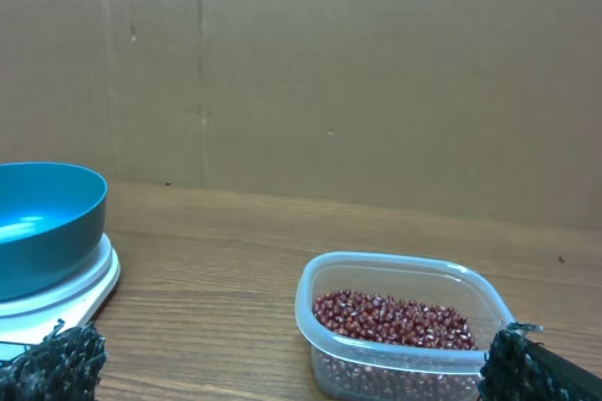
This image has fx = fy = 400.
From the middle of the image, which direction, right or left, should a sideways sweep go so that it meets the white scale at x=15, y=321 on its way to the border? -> Left.
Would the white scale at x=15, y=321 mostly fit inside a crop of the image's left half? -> Yes.
